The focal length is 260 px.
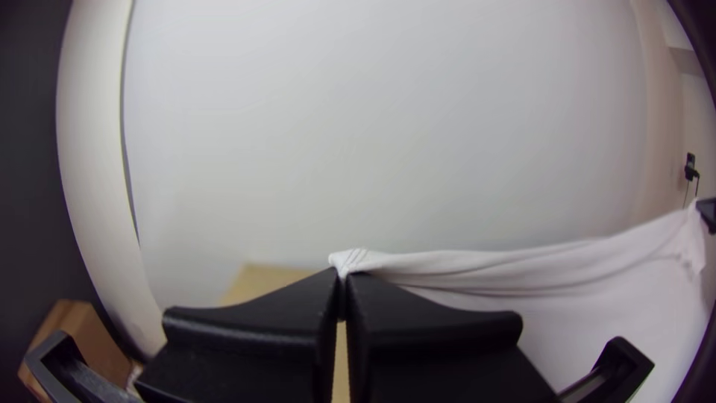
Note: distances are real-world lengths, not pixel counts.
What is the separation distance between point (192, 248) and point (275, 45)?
55.4cm

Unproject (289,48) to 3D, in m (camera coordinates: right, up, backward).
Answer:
(-0.106, 0.319, -0.452)

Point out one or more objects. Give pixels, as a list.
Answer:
- t-shirt (508, 272)

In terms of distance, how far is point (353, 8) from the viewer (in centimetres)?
41.6

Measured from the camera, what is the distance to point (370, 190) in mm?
548

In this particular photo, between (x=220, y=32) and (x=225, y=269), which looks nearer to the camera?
(x=220, y=32)

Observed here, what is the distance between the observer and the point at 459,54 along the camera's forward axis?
1.428ft

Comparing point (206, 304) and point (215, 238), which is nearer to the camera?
point (215, 238)

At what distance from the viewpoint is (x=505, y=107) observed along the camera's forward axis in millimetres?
467

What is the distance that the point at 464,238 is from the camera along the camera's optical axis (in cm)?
57.9

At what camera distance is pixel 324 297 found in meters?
0.066

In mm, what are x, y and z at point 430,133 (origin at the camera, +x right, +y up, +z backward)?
(185, 147, -502)

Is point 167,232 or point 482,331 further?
point 167,232

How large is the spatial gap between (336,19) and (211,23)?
11.55 inches

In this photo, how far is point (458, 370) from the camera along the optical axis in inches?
1.40

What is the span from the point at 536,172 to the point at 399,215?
383mm

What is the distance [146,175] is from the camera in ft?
1.819

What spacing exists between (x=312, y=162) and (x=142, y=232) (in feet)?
1.905
